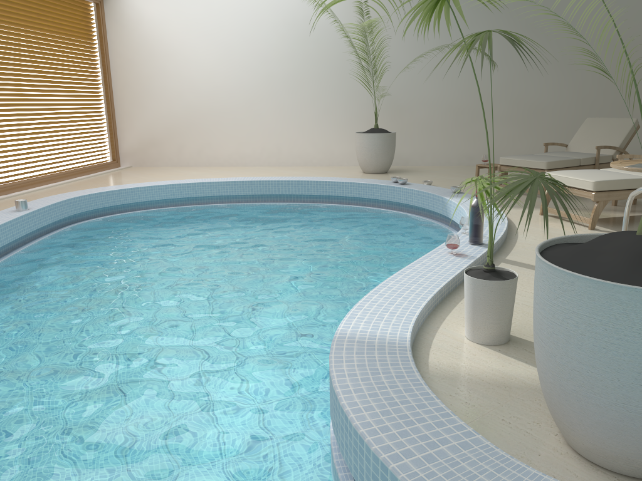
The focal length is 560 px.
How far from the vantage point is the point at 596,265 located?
165 cm

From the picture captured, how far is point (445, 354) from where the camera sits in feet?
8.32

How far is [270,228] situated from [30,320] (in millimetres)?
3009

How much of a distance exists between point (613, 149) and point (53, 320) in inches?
258

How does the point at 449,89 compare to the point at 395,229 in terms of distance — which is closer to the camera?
the point at 395,229

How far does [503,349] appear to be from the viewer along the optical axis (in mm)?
2571

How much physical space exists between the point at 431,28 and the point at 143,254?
6485 mm

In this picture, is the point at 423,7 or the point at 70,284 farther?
the point at 70,284

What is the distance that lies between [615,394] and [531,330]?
1254 mm

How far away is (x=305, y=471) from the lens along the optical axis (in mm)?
2143

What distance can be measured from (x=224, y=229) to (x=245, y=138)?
4210mm

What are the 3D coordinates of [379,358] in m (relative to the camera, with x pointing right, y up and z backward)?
(0.25, -0.49, -2.33)

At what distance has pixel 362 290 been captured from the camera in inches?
165

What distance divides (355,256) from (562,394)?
11.4ft

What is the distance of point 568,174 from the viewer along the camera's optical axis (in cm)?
517

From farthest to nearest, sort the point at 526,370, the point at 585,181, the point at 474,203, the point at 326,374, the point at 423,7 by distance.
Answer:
1. the point at 585,181
2. the point at 474,203
3. the point at 326,374
4. the point at 423,7
5. the point at 526,370

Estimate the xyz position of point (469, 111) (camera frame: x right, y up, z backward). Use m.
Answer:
(2.55, 2.21, -9.55)

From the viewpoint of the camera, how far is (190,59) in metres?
9.92

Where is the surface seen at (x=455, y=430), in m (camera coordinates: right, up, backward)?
(0.44, -0.62, -1.81)

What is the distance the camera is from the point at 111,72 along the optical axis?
10145 millimetres

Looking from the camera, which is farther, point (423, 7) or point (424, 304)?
point (424, 304)

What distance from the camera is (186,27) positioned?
979 cm

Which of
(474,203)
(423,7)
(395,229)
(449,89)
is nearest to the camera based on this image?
(423,7)
